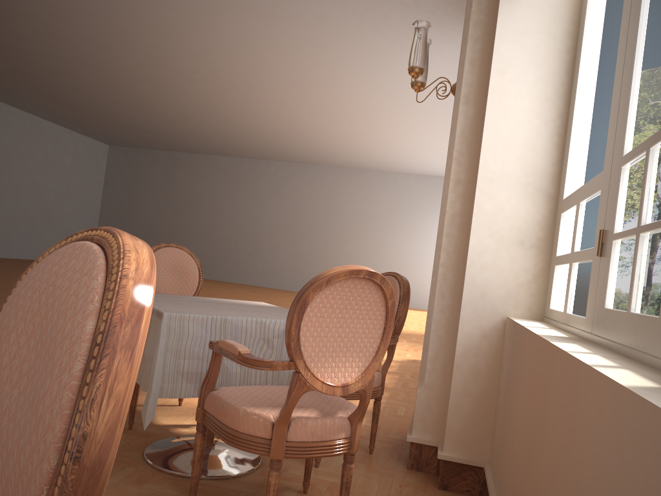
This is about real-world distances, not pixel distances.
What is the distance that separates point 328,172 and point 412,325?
26.4 ft

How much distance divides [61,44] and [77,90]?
3.05 m

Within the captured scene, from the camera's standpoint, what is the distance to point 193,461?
2.03 meters

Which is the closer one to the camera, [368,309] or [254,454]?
[368,309]

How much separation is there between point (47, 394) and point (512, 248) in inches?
86.3

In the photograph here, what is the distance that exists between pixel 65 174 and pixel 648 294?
60.8 feet

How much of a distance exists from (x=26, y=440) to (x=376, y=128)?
40.0ft

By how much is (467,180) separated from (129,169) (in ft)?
59.5

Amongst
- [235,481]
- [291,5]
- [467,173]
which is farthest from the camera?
[291,5]

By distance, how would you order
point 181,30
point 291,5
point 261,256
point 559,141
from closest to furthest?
point 559,141 → point 291,5 → point 181,30 → point 261,256

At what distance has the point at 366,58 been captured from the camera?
8372 mm

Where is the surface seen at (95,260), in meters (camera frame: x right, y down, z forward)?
(-0.29, 0.01, 0.70)

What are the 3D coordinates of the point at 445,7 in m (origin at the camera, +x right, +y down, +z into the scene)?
(1.31, -2.81, 6.50)

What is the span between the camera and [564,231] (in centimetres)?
230

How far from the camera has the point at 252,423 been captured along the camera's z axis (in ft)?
5.88

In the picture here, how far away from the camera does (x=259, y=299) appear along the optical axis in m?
12.5

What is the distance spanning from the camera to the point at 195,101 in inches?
474

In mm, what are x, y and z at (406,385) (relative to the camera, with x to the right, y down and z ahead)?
(646, 1106, 4837)

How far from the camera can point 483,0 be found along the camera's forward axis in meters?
2.77

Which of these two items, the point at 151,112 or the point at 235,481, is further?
the point at 151,112

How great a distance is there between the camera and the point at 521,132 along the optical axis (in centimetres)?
253

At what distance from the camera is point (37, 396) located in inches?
26.1
